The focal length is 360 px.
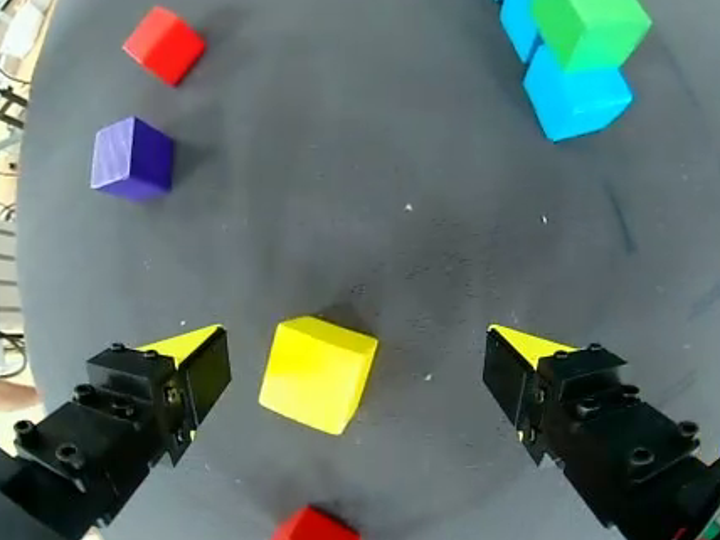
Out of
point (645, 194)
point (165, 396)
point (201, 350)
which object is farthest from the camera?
point (645, 194)

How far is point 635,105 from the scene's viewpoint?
0.113 m

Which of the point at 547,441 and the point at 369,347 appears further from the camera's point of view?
the point at 369,347

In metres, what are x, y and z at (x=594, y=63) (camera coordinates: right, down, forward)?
(0.080, -0.066, 0.085)

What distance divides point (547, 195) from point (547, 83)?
0.143 ft

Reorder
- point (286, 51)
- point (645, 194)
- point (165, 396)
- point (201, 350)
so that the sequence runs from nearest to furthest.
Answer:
point (165, 396) → point (201, 350) → point (645, 194) → point (286, 51)

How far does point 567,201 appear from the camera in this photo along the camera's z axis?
0.121 m

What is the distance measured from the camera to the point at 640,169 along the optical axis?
0.114m

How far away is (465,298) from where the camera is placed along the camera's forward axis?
0.422 ft

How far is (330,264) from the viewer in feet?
0.454

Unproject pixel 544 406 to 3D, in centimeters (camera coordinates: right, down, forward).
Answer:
(4.2, 3.4, 7.1)

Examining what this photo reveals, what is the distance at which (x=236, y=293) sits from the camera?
146 mm

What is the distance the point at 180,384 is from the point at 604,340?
14.6 cm

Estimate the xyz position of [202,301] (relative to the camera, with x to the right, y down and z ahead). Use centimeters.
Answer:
(-7.0, 1.7, 15.0)

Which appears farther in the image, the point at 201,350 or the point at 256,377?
the point at 256,377

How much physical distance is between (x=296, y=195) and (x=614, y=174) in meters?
0.135

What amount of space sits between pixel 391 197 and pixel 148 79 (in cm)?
16.2

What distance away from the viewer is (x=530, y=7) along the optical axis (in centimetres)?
9.0

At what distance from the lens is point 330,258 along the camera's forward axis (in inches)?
5.45

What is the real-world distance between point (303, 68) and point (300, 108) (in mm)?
22

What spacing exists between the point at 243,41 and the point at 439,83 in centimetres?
10.5

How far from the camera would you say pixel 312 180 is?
14.0 cm
